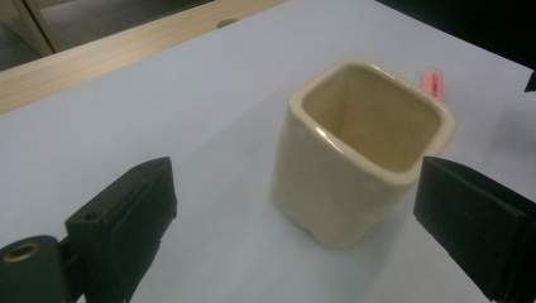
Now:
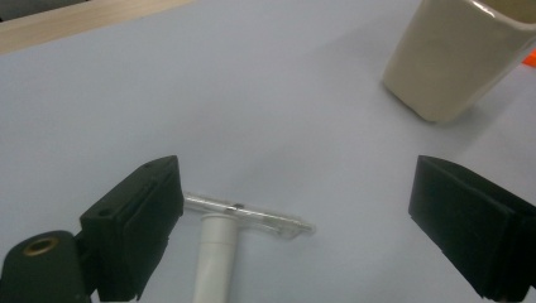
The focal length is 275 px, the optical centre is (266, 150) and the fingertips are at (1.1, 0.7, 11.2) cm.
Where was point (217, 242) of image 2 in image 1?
out of view
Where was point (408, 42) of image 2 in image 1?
[280, 165]
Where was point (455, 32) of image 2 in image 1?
[322, 171]
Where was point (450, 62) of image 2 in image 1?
[328, 199]
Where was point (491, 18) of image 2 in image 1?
[356, 166]
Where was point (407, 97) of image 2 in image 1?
[299, 220]
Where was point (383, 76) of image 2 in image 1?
[270, 189]
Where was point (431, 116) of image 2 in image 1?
[326, 243]
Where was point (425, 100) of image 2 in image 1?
[316, 228]
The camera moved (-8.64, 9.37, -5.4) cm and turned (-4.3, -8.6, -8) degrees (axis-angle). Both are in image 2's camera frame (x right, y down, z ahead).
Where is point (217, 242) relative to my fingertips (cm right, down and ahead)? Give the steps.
In image 1: out of view, so can't triangulate
Estimated depth ≈ 19.1 cm
Right of the camera = (x − centre x) × depth / focal length = (217 − 266) × 19.1 / 275 = -3.4 cm
Down from the camera = (y − centre y) × depth / focal length = (242 − 150) × 19.1 / 275 = 6.4 cm
Offset = (right, down, depth) − fingertips = (-3.4, 6.4, 19.1) − (1.1, 0.7, 11.2) = (-4.5, 5.7, 7.9) cm
Is that point where the fingertips would close? no
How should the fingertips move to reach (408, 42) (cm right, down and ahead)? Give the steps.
In image 1: (280, 165)
Lens distortion: small
Without the rotation = (280, 165) rotated by (4.3, 8.6, 8) degrees = (321, 149)
Shift in y = 149 − 42 = 107 px
Pixels from centre = 149 − 150 = -1 px
Depth = (focal length × move down − pixels from centre × move ahead) / shift = (275 × 9.37 − (-1) × (-5.4)) / 107 = (2576.75 − 5.4) / 107 = 2571.35 / 107 = 24.0 cm
Right of the camera ≈ 12.5 cm
Down from the camera ≈ -9.6 cm
Offset = (right, down, depth) − fingertips = (12.5, -9.6, 24.0) − (1.1, 0.7, 11.2) = (11.4, -10.3, 12.8) cm
Is that point where the fingertips would close? no
